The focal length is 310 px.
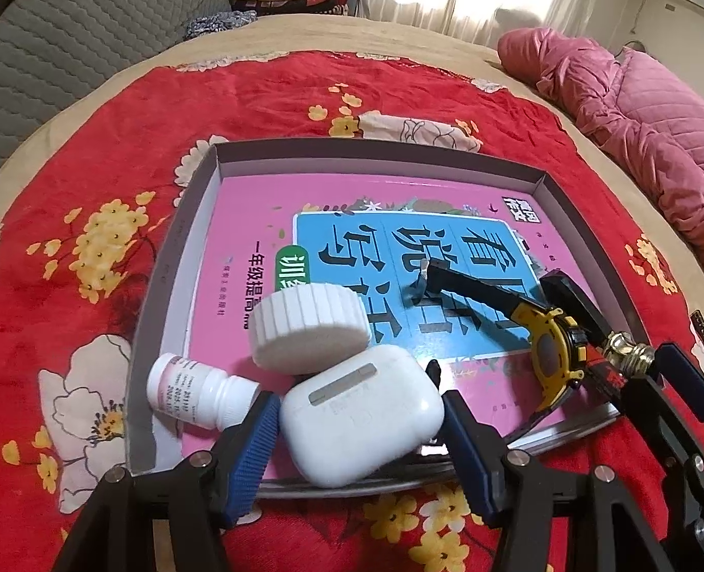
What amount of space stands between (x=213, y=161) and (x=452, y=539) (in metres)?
0.28

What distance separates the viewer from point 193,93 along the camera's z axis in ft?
1.11

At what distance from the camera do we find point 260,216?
0.20 metres

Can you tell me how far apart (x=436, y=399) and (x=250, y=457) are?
0.06 meters

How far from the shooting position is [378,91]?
348 mm

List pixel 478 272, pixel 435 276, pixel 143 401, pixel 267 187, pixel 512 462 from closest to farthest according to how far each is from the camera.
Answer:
1. pixel 512 462
2. pixel 143 401
3. pixel 435 276
4. pixel 478 272
5. pixel 267 187

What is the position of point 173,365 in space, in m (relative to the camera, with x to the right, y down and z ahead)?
(-0.074, 0.031, 0.112)

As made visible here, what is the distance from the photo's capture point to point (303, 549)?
3.92 inches

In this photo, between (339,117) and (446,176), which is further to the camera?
(339,117)

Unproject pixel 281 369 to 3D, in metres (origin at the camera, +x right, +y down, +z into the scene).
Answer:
(-0.028, 0.033, 0.120)

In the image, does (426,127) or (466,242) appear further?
(426,127)

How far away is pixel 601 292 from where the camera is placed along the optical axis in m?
0.19

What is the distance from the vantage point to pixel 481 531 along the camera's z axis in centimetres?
11.0

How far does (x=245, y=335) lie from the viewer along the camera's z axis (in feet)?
0.50

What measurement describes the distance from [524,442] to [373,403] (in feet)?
0.32

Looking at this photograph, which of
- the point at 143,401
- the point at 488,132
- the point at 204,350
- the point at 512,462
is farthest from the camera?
the point at 488,132

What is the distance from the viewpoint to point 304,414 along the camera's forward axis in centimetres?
10.1

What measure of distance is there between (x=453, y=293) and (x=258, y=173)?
17.1 centimetres

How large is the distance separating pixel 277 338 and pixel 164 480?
0.06 metres

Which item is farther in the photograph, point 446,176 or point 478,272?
point 446,176

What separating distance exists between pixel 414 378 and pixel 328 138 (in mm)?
195

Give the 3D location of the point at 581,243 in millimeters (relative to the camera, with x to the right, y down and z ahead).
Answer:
(195, -41, 215)

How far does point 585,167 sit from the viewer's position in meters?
0.37
